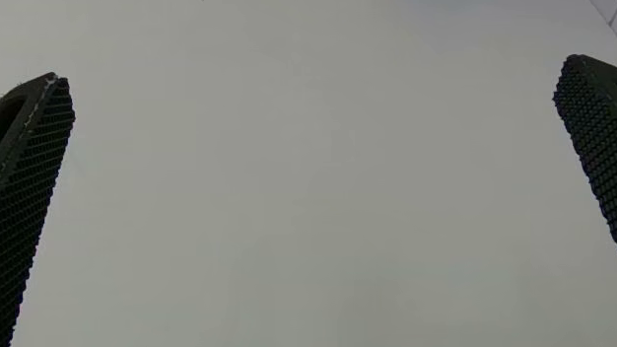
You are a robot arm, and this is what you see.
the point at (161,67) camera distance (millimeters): 350
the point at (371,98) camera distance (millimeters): 361
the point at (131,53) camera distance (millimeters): 354
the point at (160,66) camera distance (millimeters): 349
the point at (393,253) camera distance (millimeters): 282
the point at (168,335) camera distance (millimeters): 236
